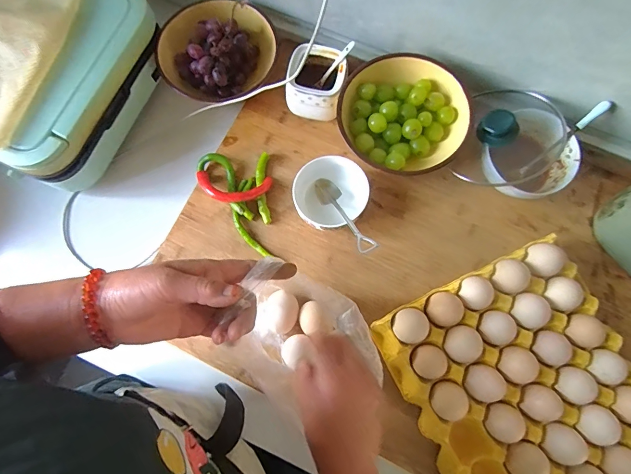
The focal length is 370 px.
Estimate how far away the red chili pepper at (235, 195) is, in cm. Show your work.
Edge pixels: (196, 177), (272, 184)
Real span ~ 11.1 cm
Span in pixels = sqrt((272 - 196)**2 + (184 - 177)**2) = 76 px
Depth = focal length * real span / span in pixels = 370 * 11.1 / 76 = 54.0 cm
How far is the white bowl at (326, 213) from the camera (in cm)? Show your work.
Edge pixels: (291, 192), (370, 192)
Real span ~ 11.2 cm
Span in pixels = 370 - 291 = 79 px
Depth = focal length * real span / span in pixels = 370 * 11.2 / 79 = 52.5 cm
